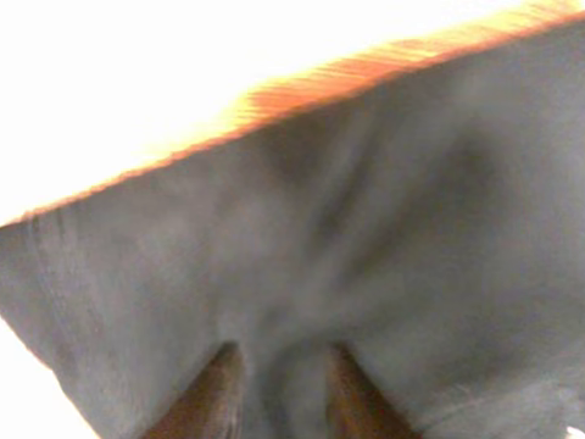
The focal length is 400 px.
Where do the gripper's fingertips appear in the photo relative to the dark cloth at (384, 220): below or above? below
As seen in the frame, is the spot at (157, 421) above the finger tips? no
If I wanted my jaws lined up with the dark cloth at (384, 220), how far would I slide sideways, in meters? right 0.046 m
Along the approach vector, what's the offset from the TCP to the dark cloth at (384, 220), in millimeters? 94 mm
